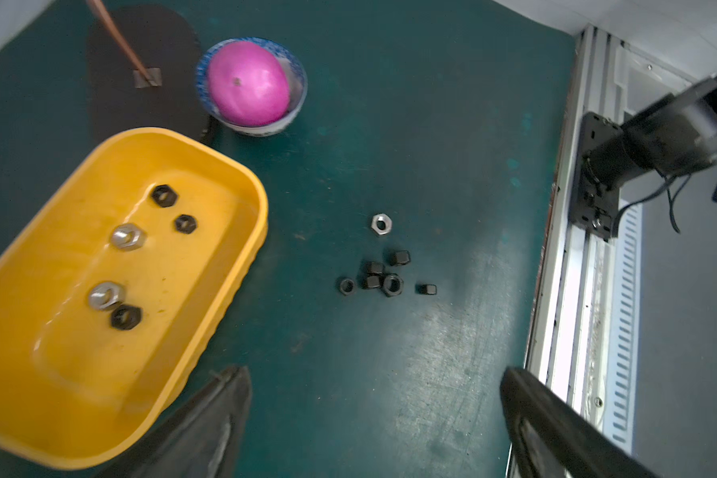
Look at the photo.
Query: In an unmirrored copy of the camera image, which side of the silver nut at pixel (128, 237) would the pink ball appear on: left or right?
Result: Right
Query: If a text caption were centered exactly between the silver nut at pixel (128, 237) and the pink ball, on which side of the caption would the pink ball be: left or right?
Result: Right
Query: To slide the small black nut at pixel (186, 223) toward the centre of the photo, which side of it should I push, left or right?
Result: Left
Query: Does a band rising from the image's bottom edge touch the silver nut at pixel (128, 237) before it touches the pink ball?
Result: Yes
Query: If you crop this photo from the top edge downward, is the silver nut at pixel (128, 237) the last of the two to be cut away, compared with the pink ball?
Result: Yes
